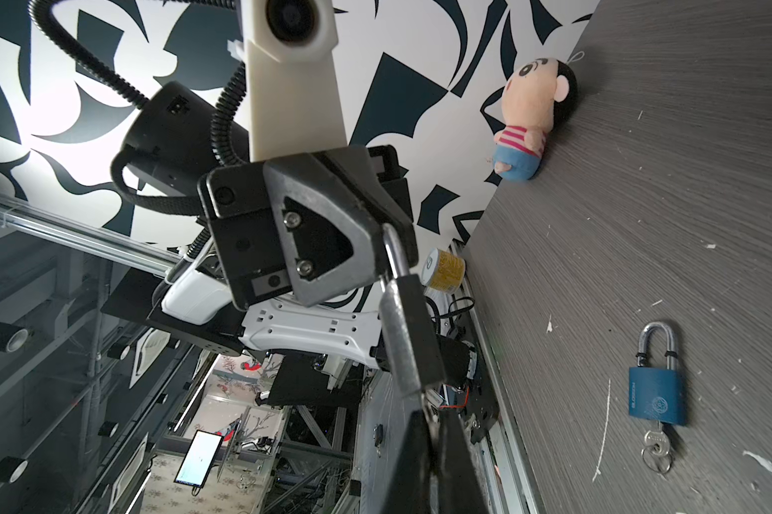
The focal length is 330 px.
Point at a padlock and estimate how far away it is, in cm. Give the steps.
Location: (654, 398)
Endpoints: (656, 322), (656, 420)
Apparent size = 420 - 322 = 98 px
Real size ~ 7.2 cm
Depth = focal length * real size / apparent size = 330 * 7.2 / 98 = 24.2 cm
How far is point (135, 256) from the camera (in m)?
0.69
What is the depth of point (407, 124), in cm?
66.5
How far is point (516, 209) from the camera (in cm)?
56.0
